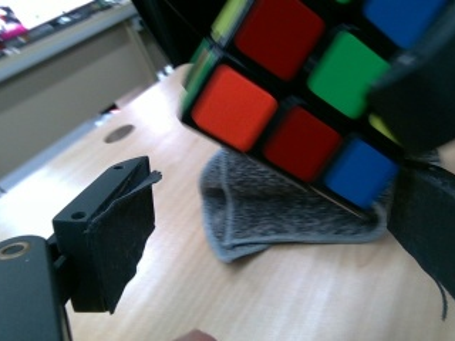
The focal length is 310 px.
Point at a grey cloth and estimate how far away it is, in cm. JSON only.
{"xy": [262, 212], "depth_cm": 23.0}
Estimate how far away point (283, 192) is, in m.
0.225
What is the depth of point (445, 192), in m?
0.089
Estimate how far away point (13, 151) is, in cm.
137.3
